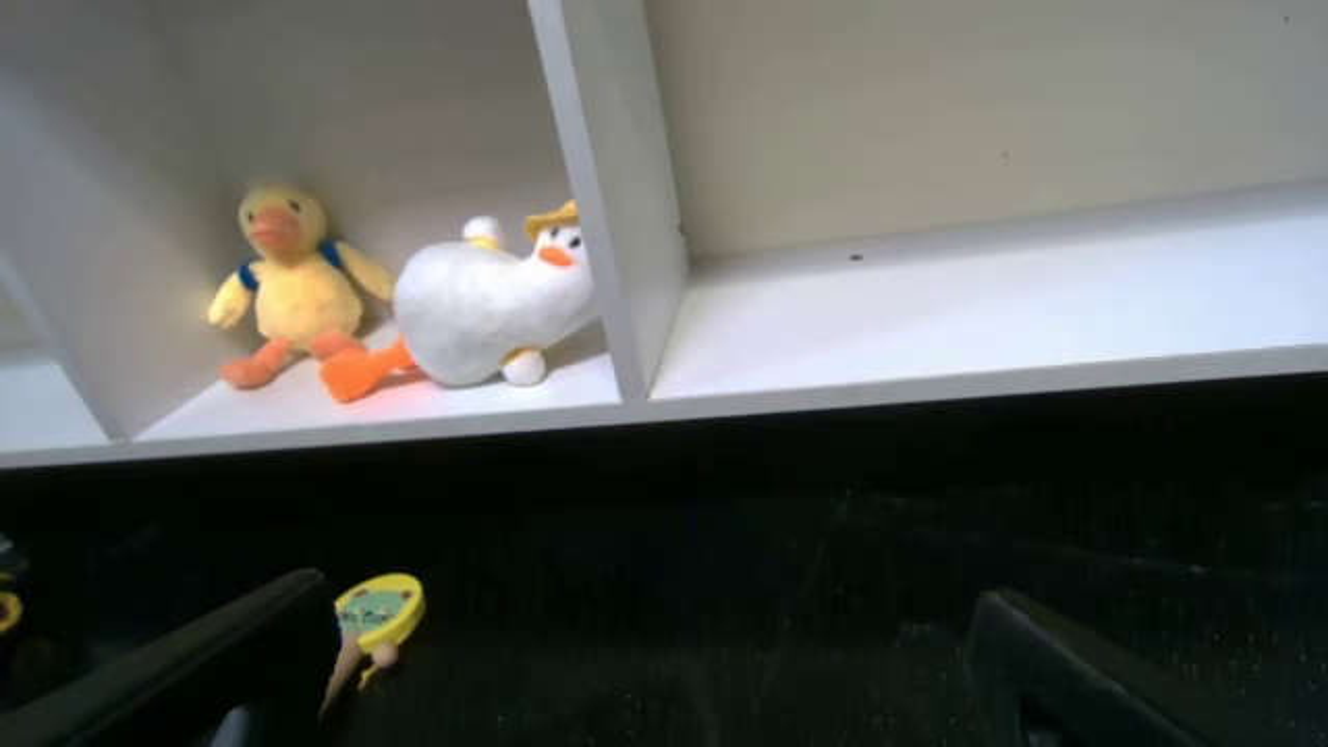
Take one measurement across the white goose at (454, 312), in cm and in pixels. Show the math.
Physical span ≈ 7.4 cm
Opposite edges: (443, 243), (466, 382)
Span in pixels = √((466 - 443)² + (382 - 243)²) = 141 px
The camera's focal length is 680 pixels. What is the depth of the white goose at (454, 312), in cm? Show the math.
Depth = focal length · physical span / span in pixels = 680 · 7.4 / 141 = 35.7 cm
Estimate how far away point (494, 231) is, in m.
0.371
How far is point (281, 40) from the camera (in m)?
0.431
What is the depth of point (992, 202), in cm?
45.5
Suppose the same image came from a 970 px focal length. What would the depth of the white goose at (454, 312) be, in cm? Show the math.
Depth = focal length · physical span / span in pixels = 970 · 7.4 / 141 = 50.9 cm
